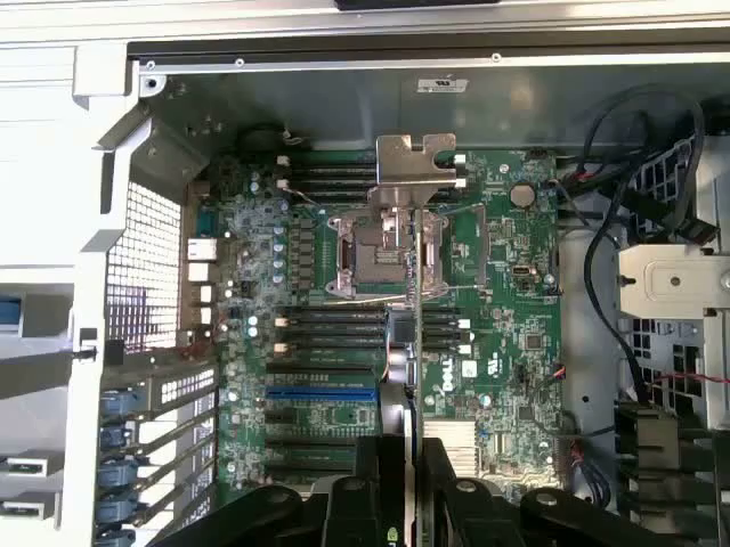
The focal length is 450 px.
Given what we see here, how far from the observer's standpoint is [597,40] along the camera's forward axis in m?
0.23

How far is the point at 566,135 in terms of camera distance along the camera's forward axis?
34.4 centimetres

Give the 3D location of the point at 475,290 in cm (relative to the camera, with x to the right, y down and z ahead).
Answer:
(9.1, 0.9, 36.9)

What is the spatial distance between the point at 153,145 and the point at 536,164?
0.29m

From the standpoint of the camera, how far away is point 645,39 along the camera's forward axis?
231mm

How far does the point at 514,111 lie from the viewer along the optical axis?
30.8 cm

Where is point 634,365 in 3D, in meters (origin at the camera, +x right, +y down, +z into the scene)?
(0.206, 0.066, 0.338)

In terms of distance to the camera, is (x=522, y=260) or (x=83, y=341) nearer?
(x=83, y=341)

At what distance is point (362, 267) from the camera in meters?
0.38

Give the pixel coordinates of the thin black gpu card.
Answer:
[413, 171]

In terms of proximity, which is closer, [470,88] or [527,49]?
[527,49]

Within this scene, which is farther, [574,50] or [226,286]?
[226,286]

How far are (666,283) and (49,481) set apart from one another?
20.33 inches

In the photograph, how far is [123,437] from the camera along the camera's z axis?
0.27m

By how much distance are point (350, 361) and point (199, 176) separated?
20.2 cm

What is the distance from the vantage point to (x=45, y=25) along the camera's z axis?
42.4cm

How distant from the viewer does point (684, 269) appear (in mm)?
280

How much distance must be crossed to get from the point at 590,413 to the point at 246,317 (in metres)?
0.30
